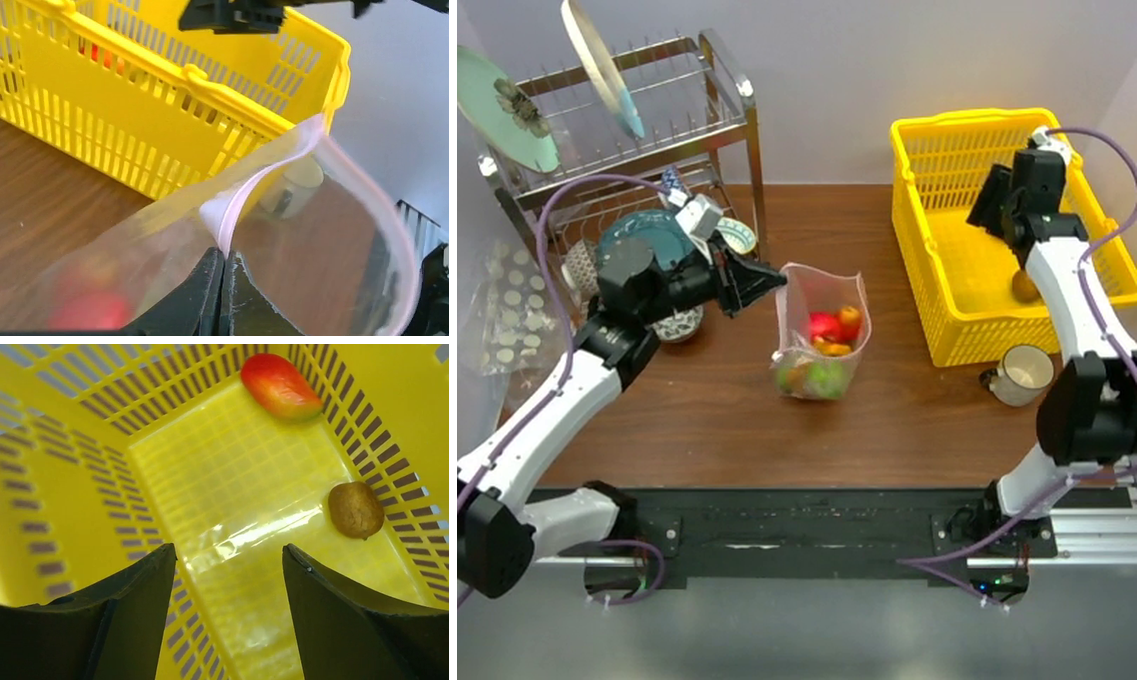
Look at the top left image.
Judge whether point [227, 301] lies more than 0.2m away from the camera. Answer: No
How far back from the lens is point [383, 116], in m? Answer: 0.72m
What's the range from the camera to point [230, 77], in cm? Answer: 70cm
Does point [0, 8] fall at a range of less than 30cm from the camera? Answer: No
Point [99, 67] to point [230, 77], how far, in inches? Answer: 12in
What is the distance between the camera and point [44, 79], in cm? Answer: 48cm
